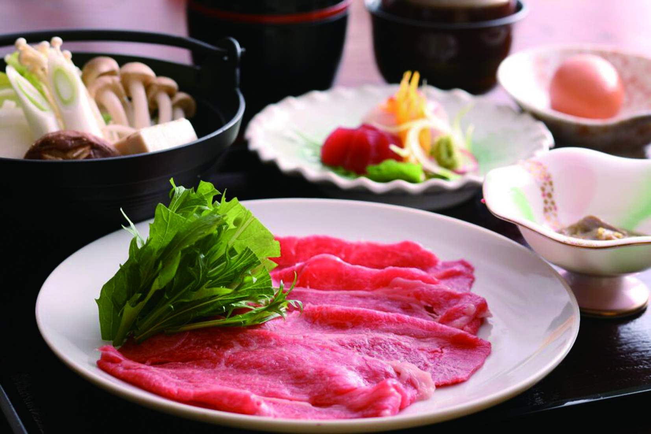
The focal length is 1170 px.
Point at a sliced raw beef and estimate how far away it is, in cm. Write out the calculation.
Position in the image: (267, 373)
Edges: (103, 358), (431, 392)
Size in the image = √((431 − 103)² + (392 − 358)²) = 330 px
True size ≈ 13.4 cm
Distance = focal length × true size ÷ size in the image = 1170 × 13.4 ÷ 330 = 47.5 cm
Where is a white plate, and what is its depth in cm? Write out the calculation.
Position in the image: (496, 265)
Edges: (36, 312), (575, 308)
Size in the image = √((575 − 36)² + (312 − 308)²) = 539 px
True size ≈ 24.2 cm
Distance = focal length × true size ÷ size in the image = 1170 × 24.2 ÷ 539 = 52.5 cm
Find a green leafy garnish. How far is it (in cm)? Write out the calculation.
Position in the image: (193, 271)
Edges: (99, 312), (271, 236)
Size in the image = √((271 − 99)² + (312 − 236)²) = 188 px
True size ≈ 7.9 cm
Distance = focal length × true size ÷ size in the image = 1170 × 7.9 ÷ 188 = 49.2 cm
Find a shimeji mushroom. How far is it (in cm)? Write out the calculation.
Position in the image: (137, 90)
Edges: (133, 62), (143, 127)
Size in the image = √((143 − 133)² + (127 − 62)²) = 66 px
True size ≈ 3.6 cm
Distance = focal length × true size ÷ size in the image = 1170 × 3.6 ÷ 66 = 63.8 cm
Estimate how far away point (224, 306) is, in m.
0.500
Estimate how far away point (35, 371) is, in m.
0.506
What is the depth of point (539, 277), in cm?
54.6
